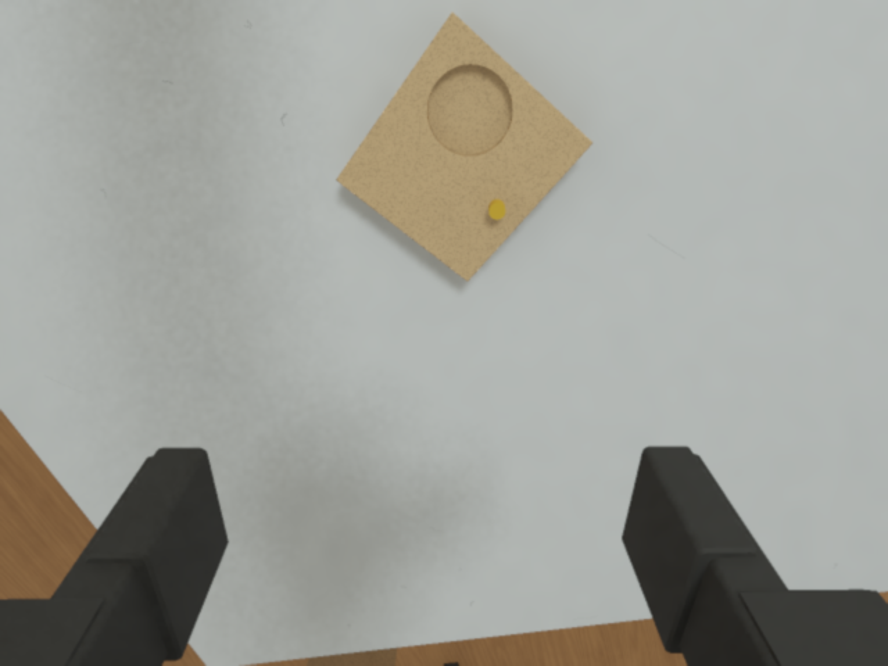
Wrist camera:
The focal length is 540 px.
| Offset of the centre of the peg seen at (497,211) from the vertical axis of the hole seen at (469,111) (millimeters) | 42 |
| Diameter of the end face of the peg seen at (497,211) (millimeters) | 7 |
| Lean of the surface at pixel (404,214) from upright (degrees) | 90 |
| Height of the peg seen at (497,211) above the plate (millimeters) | 7 |
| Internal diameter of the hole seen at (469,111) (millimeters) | 36 |
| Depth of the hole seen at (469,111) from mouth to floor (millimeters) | 5 |
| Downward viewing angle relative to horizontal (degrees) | 61 |
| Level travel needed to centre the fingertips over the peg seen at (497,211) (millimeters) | 21 |
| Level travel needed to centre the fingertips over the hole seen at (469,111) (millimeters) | 51 |
